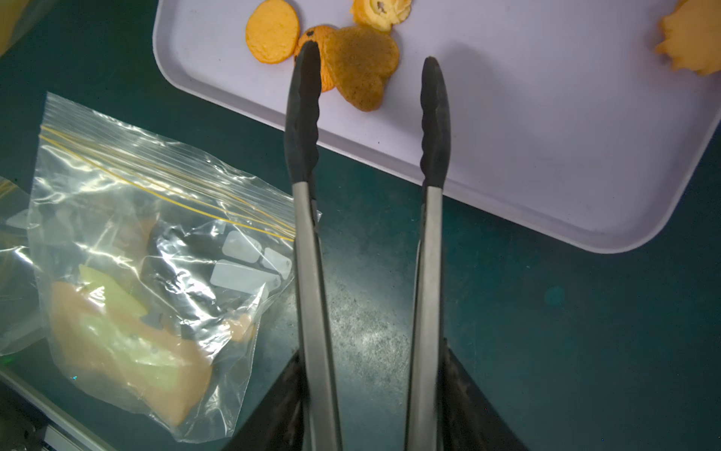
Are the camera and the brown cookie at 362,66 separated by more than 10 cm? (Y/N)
Y
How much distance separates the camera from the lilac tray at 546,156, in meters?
About 0.172 m
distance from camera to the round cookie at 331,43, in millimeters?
About 178 mm
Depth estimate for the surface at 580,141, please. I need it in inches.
About 6.6 in
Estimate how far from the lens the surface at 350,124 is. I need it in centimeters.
About 19.4 cm
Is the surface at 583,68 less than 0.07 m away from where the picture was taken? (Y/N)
N
